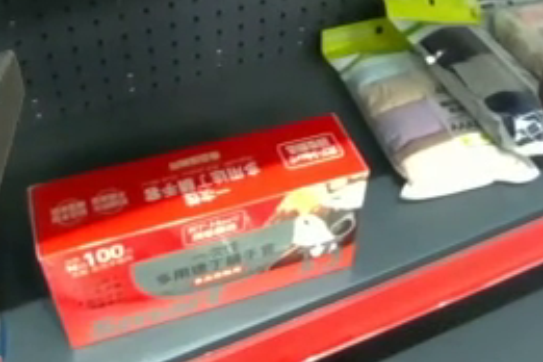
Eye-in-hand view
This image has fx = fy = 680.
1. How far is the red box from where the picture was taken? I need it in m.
~0.47 metres
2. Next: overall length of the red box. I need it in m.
~0.23 metres
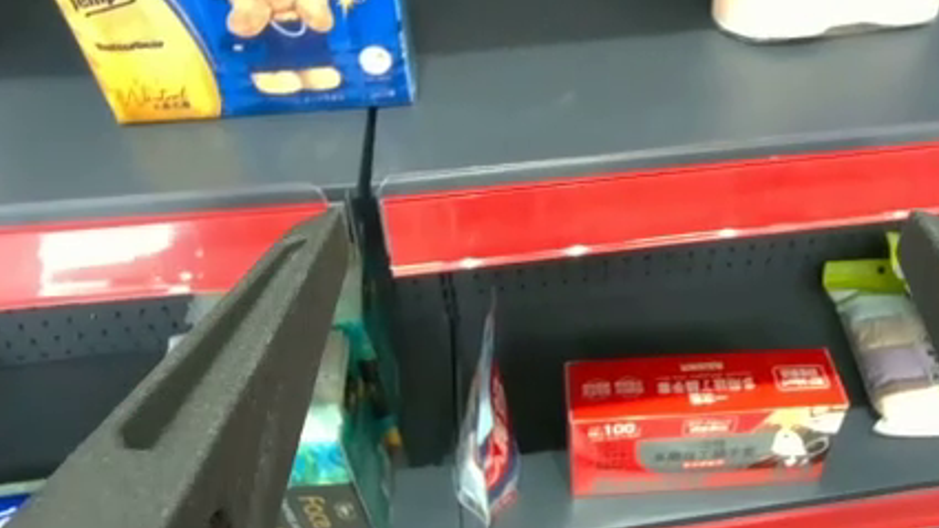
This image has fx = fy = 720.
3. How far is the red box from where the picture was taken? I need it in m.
~0.62 metres
